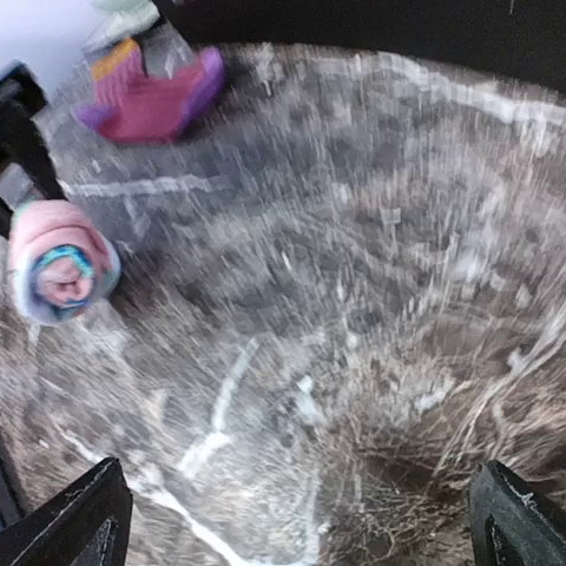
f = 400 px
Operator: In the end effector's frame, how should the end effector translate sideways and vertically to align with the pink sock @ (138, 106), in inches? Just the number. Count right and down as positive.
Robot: (-5.6, -3.7)
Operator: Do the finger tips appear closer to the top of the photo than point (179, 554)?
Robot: yes
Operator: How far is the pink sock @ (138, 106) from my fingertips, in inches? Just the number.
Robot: 12.8
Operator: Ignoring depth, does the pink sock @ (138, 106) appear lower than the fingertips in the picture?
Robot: no
